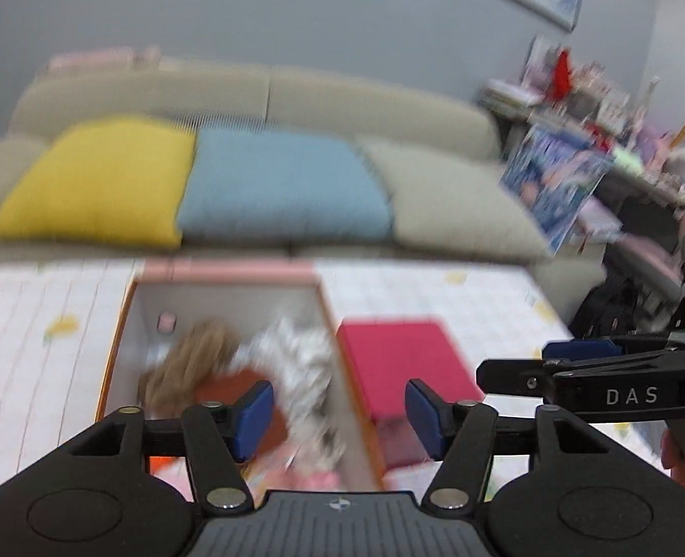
<question>Guess how far the pink-red block at pixel [399, 360] is from the lens. Say it as you would aloud.</question>
<answer>fourteen inches</answer>
<question>Looking at this photo, what's the depth of the tan furry toy at pixel [191, 360]? Say it as you would aloud.</question>
<answer>thirteen inches</answer>
<question>Work out how far point [404, 385] is from the camera's viewpoint. Say it as you would aloud.</question>
<answer>thirteen inches</answer>
<question>From the camera's point of view, is point [225, 36] more than 100 inches away?</question>
<answer>no</answer>
<question>Looking at this photo, what's the depth of point [210, 133]? Say it as you would aloud.</question>
<answer>thirty-two inches</answer>
<question>Depth check: which is nearer the camera, point [460, 275] or point [364, 44]?</question>
<answer>point [460, 275]</answer>
<question>Distance of point [375, 151] from the lens? Say it as you would aloud.</question>
<answer>thirty-seven inches</answer>
